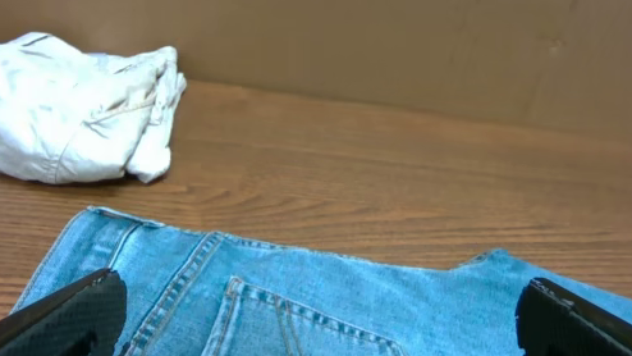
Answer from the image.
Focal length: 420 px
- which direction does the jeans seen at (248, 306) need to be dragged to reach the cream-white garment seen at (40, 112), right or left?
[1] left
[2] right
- [1]
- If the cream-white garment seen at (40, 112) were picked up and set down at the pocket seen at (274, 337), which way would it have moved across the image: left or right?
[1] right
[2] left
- [1]
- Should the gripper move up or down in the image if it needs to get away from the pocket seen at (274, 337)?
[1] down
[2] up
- [2]
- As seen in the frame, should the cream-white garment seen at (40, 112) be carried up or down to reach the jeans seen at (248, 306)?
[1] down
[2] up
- [1]
